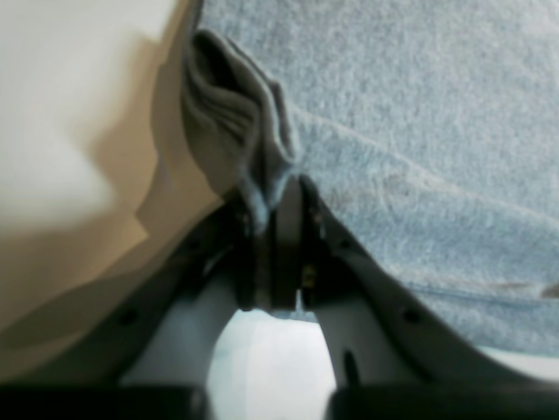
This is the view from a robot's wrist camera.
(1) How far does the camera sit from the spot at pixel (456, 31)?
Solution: 0.196 metres
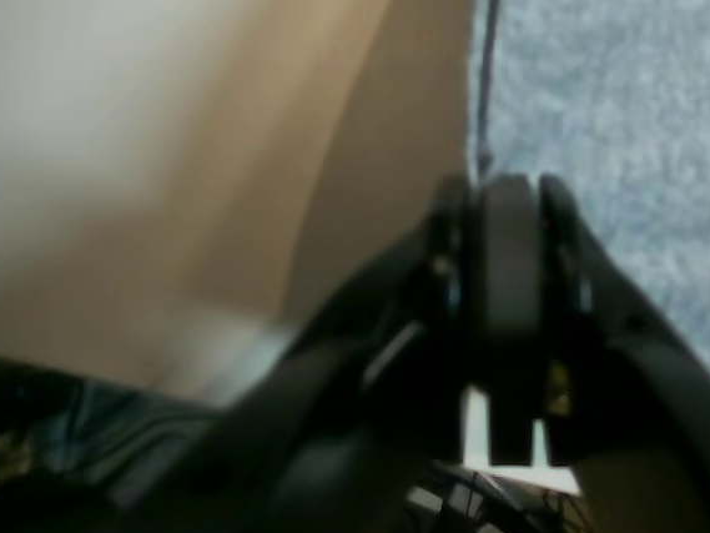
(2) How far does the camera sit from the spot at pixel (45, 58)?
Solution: 0.205 metres
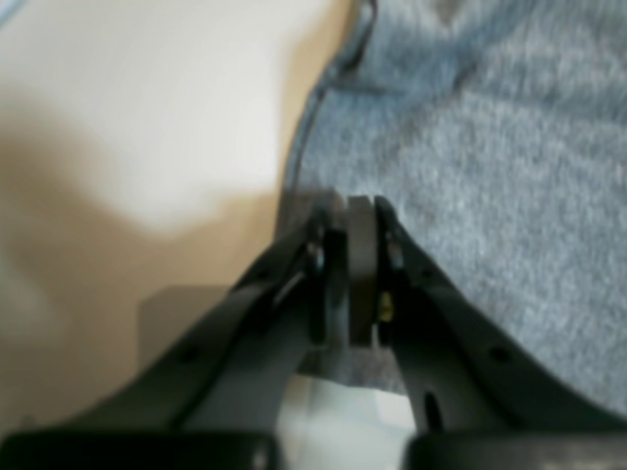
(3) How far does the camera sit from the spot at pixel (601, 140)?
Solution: 0.162 metres
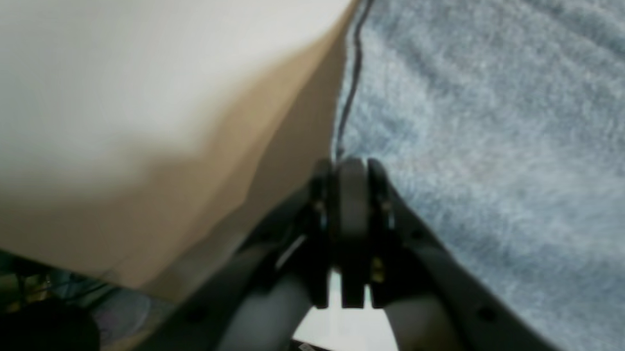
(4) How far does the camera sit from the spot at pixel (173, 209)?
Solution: 0.160 metres
